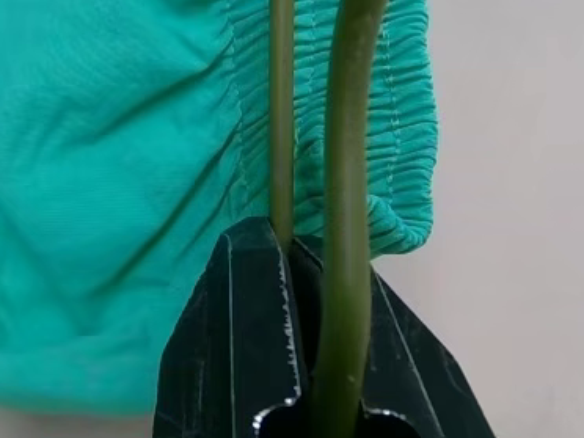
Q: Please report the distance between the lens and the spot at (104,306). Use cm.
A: The spot at (104,306) lies at roughly 11.1 centimeters from the camera.
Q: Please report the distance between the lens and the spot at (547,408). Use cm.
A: The spot at (547,408) lies at roughly 15.9 centimeters from the camera.
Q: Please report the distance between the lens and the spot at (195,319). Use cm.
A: The spot at (195,319) lies at roughly 7.0 centimeters from the camera.
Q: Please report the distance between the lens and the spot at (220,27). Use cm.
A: The spot at (220,27) lies at roughly 11.0 centimeters from the camera.
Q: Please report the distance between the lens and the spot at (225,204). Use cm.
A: The spot at (225,204) lies at roughly 11.0 centimeters from the camera.
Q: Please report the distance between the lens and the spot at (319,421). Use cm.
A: The spot at (319,421) lies at roughly 6.1 centimeters from the camera.
